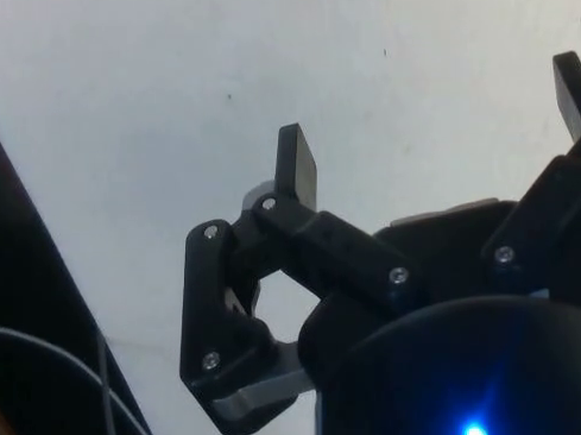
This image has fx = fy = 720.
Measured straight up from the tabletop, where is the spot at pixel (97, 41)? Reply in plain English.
It's 0.0 inches up.
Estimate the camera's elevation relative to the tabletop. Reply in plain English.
It's 17.0 inches up.
